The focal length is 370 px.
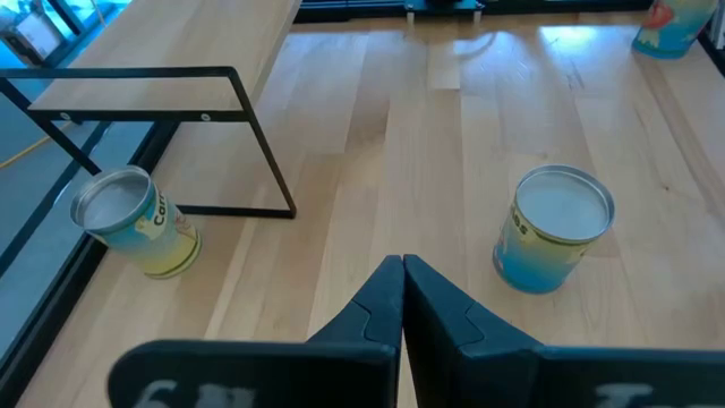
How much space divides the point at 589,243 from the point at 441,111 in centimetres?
27.1

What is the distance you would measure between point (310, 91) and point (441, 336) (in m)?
0.501

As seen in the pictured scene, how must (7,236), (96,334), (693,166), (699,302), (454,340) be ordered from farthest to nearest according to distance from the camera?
(7,236) → (693,166) → (96,334) → (699,302) → (454,340)

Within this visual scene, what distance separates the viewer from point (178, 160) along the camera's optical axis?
1.533ft

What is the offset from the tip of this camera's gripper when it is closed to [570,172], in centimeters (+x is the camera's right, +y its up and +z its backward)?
(14.8, 4.6, -17.3)

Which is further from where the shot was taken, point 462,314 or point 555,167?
point 555,167

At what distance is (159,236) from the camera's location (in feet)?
1.078

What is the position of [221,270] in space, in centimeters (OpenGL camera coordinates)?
(-14.6, -6.3, -37.0)

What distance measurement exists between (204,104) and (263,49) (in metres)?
0.079

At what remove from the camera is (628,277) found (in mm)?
327

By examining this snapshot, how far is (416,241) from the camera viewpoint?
0.368 meters

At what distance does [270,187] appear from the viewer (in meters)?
0.427

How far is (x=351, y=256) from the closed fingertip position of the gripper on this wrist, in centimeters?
25.8

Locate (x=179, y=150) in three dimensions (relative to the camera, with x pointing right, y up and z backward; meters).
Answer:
(-0.243, 0.075, -0.477)

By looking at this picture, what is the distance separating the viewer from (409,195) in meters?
0.402

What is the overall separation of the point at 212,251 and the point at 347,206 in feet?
0.489

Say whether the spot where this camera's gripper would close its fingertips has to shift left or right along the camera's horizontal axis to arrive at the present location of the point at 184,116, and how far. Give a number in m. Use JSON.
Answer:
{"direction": "left", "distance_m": 0.156}

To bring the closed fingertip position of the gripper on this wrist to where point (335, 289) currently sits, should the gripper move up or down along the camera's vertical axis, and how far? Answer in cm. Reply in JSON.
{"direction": "down", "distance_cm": 5.8}

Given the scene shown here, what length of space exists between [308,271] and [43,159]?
6.818 feet

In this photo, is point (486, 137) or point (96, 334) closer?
point (96, 334)

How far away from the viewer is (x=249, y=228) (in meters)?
0.396

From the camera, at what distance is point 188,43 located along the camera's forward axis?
13.52 inches

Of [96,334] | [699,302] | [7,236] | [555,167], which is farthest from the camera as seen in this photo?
[7,236]

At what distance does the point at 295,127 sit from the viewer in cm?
48.1

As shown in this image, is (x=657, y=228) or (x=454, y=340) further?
(x=657, y=228)

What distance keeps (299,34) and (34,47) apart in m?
2.583

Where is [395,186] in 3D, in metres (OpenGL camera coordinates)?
(0.034, 0.024, -0.411)
